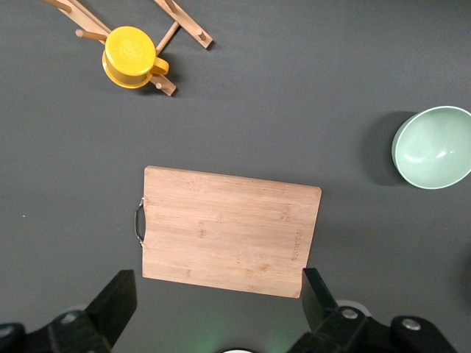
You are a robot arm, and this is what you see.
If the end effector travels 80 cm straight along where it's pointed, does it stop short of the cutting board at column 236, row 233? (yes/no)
no

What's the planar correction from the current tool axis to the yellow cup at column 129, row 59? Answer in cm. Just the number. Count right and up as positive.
(-13.9, +20.8)

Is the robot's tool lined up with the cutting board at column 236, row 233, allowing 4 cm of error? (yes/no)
no

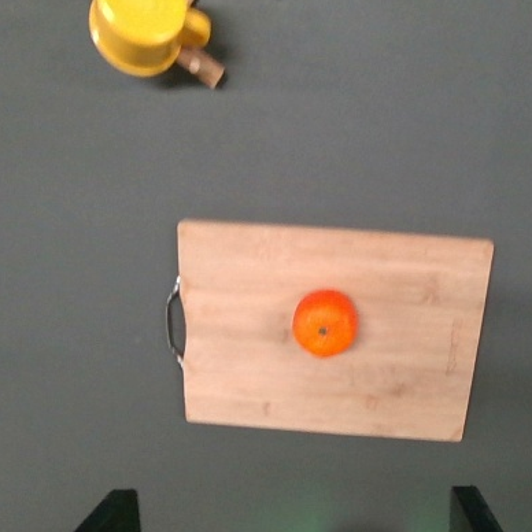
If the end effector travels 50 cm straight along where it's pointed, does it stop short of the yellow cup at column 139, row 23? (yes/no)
no

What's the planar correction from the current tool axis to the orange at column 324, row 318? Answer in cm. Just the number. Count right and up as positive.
(+0.4, +3.2)

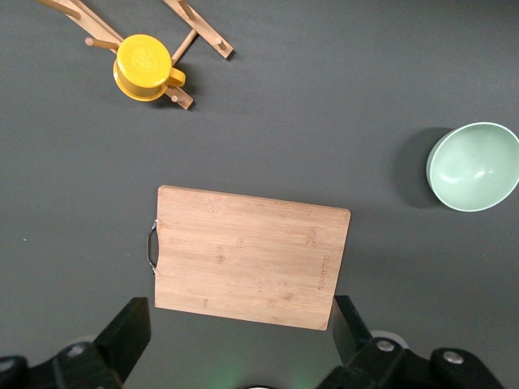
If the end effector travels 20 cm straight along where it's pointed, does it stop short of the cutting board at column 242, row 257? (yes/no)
yes

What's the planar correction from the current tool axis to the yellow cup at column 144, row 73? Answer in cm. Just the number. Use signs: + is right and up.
(-14.0, +20.1)

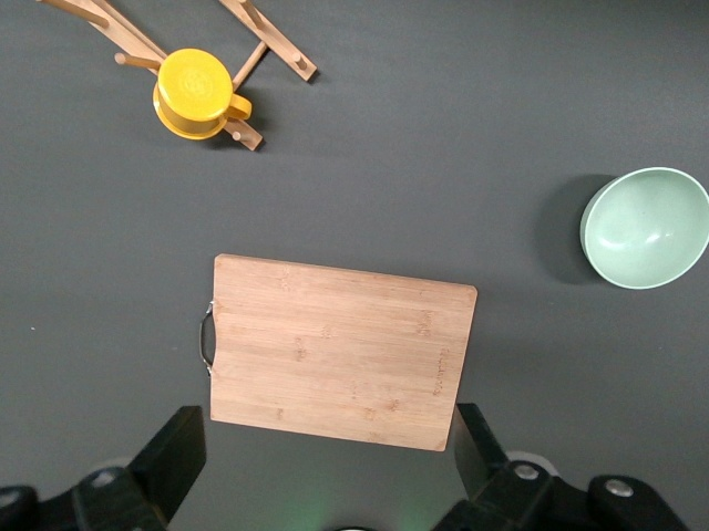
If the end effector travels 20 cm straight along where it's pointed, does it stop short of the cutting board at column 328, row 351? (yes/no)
yes

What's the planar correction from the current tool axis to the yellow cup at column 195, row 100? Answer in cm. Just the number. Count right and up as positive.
(-14.3, +20.1)

